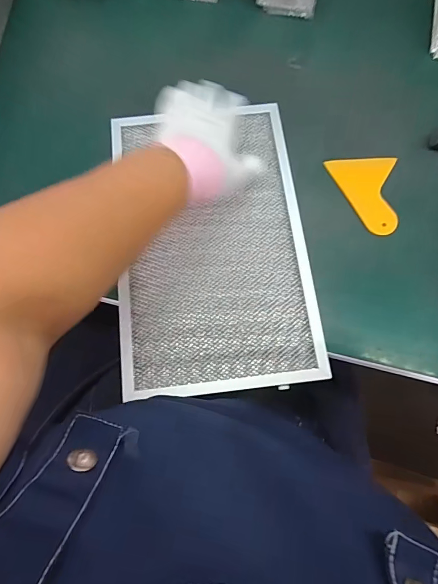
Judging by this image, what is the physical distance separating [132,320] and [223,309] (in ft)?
0.317

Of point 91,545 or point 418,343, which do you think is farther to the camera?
point 418,343

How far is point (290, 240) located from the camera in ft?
1.383

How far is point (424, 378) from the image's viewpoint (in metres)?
0.388

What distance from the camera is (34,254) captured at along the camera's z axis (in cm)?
24.6

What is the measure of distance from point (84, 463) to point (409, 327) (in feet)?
1.145

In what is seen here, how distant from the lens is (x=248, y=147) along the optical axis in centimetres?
45.4

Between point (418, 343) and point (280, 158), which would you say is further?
point (280, 158)

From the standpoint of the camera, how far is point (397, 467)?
795 millimetres

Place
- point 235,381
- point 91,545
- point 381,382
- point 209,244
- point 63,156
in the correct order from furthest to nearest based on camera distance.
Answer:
point 381,382
point 63,156
point 209,244
point 235,381
point 91,545

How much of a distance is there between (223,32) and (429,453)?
83.7cm

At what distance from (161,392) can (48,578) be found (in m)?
0.242

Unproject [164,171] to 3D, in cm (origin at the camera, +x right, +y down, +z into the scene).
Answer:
(-4.5, -9.8, 30.6)

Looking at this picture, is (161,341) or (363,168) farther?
(363,168)

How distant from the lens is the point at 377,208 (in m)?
0.437

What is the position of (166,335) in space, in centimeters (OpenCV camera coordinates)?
(-5.5, 4.6, 39.5)

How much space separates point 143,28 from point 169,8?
0.161 feet

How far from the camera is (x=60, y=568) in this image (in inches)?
5.38

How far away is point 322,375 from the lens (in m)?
0.373

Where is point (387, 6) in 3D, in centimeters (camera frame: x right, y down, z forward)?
(23.1, -39.1, 51.4)

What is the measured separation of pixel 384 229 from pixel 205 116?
0.776 feet

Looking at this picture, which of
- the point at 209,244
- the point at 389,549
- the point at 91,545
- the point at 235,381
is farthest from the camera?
the point at 209,244

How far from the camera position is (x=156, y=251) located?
41.8 centimetres
